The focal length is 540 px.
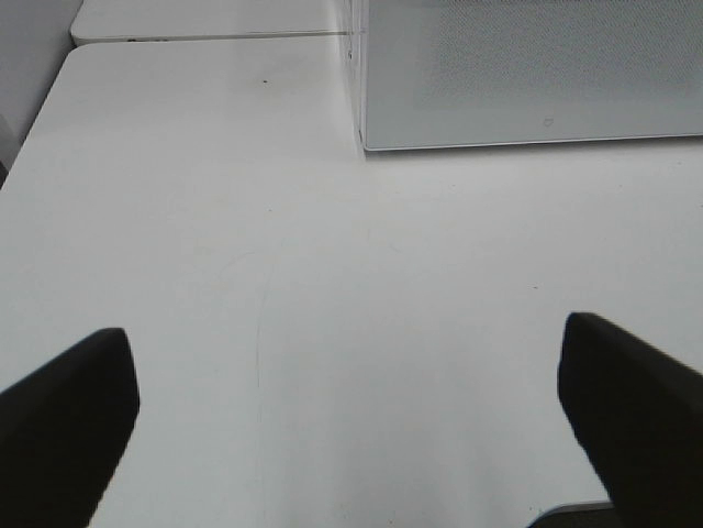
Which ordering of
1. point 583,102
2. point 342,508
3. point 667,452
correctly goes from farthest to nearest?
point 583,102 → point 342,508 → point 667,452

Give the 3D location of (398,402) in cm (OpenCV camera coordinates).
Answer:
(3.4, 11.4, 38.3)

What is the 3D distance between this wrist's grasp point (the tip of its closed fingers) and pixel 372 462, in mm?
261

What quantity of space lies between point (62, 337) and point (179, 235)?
122 mm

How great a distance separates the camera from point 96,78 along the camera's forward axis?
63.7 cm

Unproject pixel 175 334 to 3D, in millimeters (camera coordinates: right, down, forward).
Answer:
(-134, 73, 417)

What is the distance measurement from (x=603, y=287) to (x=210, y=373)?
31.9 cm

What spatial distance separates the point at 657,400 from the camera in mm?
89

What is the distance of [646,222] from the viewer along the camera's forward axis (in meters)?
0.494

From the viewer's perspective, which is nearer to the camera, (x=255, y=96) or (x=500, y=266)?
(x=500, y=266)

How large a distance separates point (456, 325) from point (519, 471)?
112mm

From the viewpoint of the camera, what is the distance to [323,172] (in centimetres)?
53.7

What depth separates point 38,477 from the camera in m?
0.086

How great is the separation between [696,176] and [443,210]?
25.6 cm

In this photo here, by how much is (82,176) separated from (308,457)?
1.160 feet

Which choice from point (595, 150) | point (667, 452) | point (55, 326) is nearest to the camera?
point (667, 452)

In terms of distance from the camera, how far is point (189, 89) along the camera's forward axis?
24.61 inches

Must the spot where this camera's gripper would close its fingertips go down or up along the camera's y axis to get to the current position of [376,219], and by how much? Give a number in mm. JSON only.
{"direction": "up", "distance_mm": 51}

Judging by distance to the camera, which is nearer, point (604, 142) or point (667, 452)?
point (667, 452)

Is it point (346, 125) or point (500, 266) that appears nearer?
point (500, 266)

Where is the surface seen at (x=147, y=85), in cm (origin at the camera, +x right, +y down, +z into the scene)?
(-23.3, -17.8, 63.0)

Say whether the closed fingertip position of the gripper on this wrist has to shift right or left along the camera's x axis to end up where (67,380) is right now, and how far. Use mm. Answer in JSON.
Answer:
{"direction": "left", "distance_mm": 49}

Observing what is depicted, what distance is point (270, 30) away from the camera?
2.318 ft

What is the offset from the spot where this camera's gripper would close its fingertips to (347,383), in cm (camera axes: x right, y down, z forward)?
(-0.1, 7.2, 27.1)

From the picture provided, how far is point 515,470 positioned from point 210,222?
1.042ft

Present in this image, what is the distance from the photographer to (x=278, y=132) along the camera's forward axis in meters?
0.576

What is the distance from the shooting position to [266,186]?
523 mm
